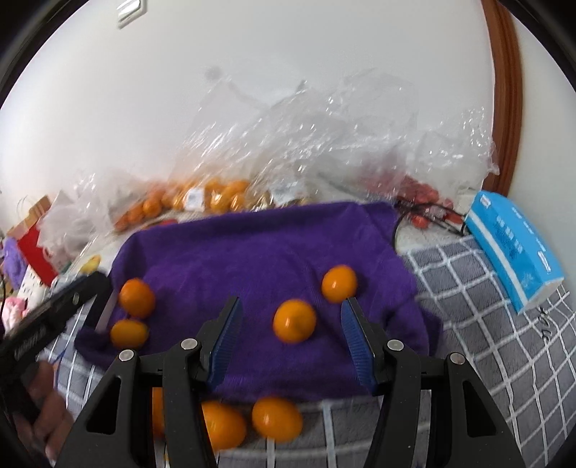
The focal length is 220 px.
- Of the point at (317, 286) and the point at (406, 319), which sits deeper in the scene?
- the point at (317, 286)
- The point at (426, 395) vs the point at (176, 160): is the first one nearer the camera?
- yes
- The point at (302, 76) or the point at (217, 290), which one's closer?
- the point at (217, 290)
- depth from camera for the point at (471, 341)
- 13.9 cm
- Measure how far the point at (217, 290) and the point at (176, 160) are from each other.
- 27.2 cm
